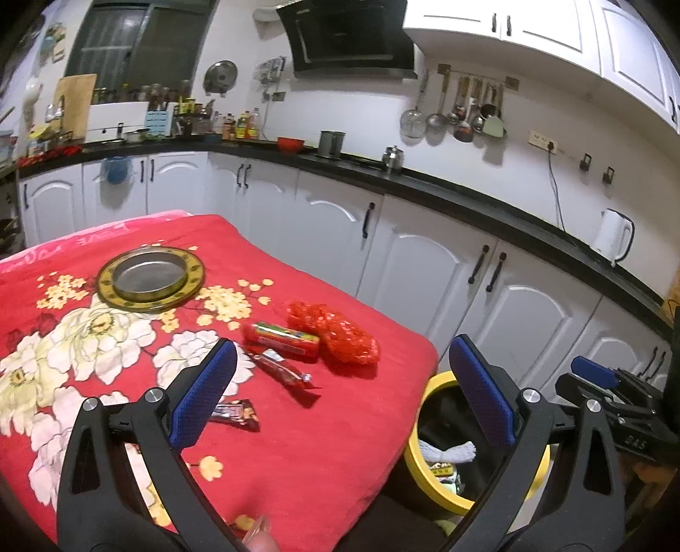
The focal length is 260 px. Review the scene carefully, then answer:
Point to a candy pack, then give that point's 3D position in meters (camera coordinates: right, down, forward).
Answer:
(283, 340), at (-0.065, 0.080, 0.289)

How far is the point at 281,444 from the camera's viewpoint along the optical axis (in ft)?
0.63

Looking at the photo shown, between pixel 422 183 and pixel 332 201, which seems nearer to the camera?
pixel 332 201

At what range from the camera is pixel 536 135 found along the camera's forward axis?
2.736 ft

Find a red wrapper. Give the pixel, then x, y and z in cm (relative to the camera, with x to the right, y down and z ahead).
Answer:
[283, 370], at (-5.8, 10.1, 24.9)

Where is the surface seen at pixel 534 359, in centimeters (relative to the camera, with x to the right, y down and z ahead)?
(61.9, 28.5, 63.0)

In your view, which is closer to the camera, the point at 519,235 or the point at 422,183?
the point at 519,235

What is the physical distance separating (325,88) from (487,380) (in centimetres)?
182.1

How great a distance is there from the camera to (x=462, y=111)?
100.3 centimetres

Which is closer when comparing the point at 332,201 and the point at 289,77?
the point at 332,201

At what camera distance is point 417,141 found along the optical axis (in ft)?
3.96

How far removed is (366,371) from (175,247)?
0.40m

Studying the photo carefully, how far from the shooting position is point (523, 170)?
0.93 m

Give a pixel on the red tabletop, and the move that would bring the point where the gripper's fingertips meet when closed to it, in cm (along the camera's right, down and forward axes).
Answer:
(332, 442), offset (-0.7, 12.7, 7.7)

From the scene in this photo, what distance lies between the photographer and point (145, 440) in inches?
1.70

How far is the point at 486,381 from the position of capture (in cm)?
7.4

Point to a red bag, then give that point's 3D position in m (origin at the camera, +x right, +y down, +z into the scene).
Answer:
(336, 338), at (-0.004, 0.073, 0.277)

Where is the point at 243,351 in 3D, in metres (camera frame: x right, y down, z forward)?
(-0.114, 0.096, 0.284)

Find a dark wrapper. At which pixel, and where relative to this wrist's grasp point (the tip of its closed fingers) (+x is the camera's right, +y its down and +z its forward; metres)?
[236,414], offset (-0.095, 0.098, 0.071)

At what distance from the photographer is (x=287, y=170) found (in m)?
1.04

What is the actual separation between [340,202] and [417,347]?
674 mm

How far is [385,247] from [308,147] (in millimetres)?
917
